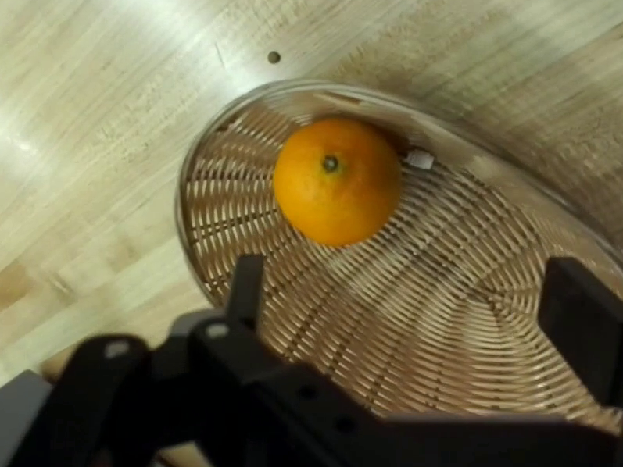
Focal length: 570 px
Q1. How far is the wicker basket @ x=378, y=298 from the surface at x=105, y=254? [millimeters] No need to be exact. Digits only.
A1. 196

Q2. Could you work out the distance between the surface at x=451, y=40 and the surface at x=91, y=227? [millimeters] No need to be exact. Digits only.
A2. 263

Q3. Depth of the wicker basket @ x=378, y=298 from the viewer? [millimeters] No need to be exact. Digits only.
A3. 309

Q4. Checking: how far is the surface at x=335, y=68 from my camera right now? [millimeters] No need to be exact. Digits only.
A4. 271

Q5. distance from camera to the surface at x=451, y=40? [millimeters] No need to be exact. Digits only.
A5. 246

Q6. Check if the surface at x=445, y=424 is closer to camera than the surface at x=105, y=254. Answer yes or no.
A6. Yes.

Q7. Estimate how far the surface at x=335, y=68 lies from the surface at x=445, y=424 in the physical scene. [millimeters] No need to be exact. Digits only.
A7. 207

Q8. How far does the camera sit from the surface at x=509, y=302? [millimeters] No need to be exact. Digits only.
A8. 274

